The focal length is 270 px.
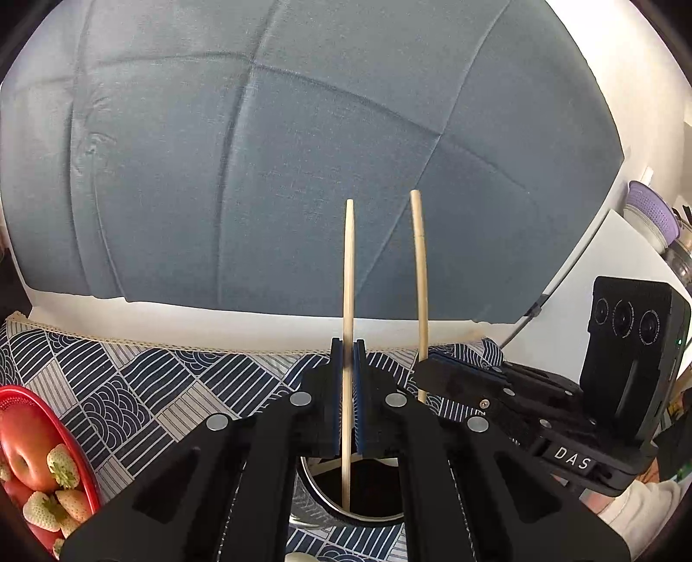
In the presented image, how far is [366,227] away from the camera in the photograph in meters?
0.312

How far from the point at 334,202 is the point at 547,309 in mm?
770

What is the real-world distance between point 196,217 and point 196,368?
0.575 feet

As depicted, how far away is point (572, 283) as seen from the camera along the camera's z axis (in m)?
0.585

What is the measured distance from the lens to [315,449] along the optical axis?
6.4cm

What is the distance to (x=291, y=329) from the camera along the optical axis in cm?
38.5

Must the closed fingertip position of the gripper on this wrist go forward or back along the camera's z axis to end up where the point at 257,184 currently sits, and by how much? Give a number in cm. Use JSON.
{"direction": "forward", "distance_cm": 10.8}

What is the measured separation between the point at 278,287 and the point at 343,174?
169 millimetres

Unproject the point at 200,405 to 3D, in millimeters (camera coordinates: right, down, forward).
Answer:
(-161, 140, 243)

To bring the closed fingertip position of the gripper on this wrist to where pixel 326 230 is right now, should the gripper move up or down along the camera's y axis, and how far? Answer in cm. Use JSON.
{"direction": "up", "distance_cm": 9.3}

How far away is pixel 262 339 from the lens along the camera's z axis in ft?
1.156

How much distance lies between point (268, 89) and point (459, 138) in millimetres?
211

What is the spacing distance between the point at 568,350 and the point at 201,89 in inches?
38.06

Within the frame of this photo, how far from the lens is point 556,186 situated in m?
0.345

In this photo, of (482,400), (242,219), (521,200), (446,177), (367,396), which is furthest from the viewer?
(521,200)

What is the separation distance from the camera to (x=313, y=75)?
180 mm

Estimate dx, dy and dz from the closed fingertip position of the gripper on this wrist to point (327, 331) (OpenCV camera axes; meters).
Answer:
(-0.027, 0.044, 0.281)

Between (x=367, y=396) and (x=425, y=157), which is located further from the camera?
(x=425, y=157)

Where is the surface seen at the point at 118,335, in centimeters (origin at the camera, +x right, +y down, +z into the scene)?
(-29.7, 7.1, 25.0)

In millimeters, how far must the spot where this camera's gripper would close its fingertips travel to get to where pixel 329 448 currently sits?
68

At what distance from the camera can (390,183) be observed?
0.907ft

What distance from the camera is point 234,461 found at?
0.190 feet

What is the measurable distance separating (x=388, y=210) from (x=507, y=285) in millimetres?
378

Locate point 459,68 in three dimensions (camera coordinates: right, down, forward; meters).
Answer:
(0.122, -0.227, 0.196)

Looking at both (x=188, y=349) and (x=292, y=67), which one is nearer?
(x=292, y=67)

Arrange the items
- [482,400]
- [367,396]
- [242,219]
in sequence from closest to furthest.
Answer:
1. [367,396]
2. [482,400]
3. [242,219]

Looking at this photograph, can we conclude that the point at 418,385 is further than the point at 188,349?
No
